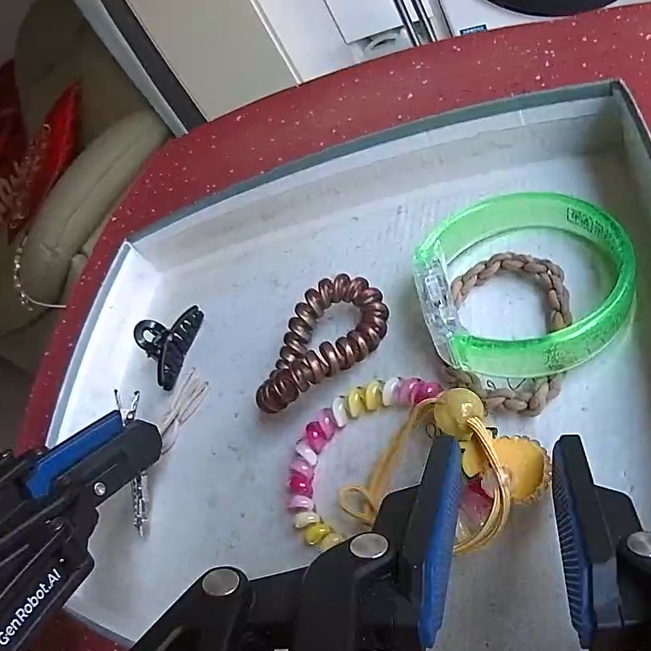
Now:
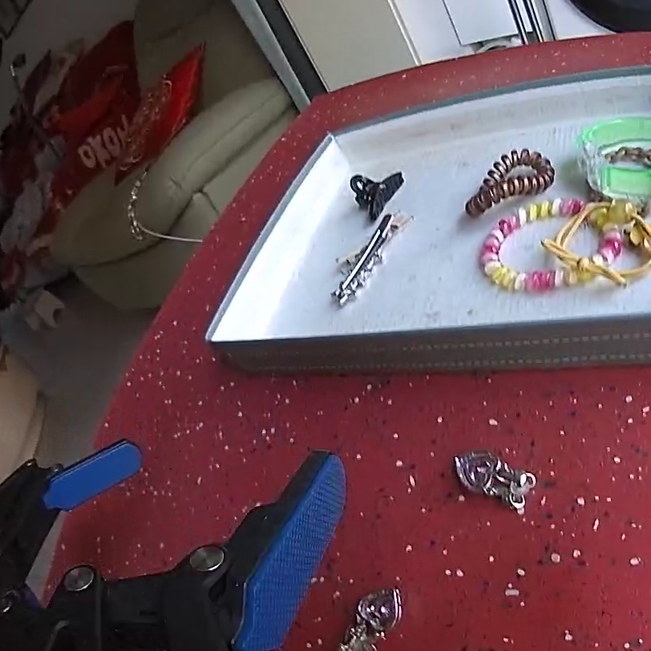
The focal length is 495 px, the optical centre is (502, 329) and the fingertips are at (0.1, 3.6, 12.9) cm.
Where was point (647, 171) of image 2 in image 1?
[537, 339]
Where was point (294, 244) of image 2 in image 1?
[102, 399]
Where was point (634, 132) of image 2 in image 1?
[517, 217]
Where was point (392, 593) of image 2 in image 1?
out of view
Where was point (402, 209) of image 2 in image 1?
[200, 368]
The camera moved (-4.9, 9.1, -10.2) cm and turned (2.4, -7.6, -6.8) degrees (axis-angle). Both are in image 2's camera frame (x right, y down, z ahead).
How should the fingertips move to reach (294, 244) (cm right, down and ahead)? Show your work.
Same point in image 1: (102, 399)
Lens distortion: too large to triangulate
Depth ≈ 32.8 cm
Right of the camera ≈ -14.9 cm
Down from the camera ≈ -6.1 cm
From the fingertips = (right, down, depth) − fingertips = (-14.9, -6.1, 32.8) − (0.1, 3.6, 12.9) = (-15.0, -9.7, 19.9) cm
Would closing now pinch that exact spot? no
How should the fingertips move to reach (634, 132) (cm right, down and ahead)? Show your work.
Same point in image 1: (517, 217)
Lens distortion: too large to triangulate
Depth ≈ 28.5 cm
Right of the camera ≈ 8.3 cm
Down from the camera ≈ -12.3 cm
From the fingertips = (right, down, depth) − fingertips = (8.3, -12.3, 28.5) − (0.1, 3.6, 12.9) = (8.2, -15.9, 15.6) cm
Would closing now pinch that exact spot? no
